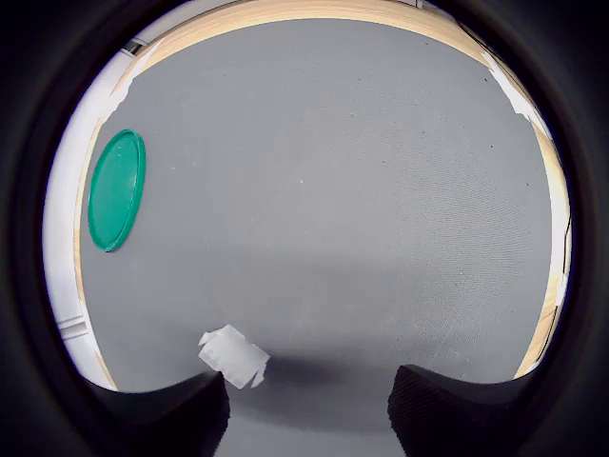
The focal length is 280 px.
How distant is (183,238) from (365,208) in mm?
84

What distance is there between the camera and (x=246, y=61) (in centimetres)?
11.3

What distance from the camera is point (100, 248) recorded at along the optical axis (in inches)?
4.87

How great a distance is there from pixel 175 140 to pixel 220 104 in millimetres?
31

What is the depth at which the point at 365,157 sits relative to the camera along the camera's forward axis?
10.4 cm

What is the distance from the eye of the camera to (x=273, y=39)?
0.363 feet

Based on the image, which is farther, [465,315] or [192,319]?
[192,319]

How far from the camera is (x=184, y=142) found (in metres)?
0.117

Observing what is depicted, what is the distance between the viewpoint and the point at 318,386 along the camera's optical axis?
4.18 inches

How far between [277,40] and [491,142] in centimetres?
13.4

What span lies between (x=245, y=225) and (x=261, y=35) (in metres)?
0.123

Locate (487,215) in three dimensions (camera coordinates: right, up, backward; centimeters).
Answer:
(8.4, 1.0, -9.4)

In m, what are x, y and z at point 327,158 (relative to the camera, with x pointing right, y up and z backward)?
(0.008, 0.031, -0.106)

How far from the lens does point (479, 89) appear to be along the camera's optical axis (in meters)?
0.091

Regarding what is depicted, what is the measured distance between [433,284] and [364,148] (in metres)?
0.063

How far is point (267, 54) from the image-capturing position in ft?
0.364

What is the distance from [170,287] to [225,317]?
1.35 inches

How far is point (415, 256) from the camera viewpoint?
0.100 metres

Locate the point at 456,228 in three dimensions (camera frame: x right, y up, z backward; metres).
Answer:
(0.063, 0.003, -0.097)
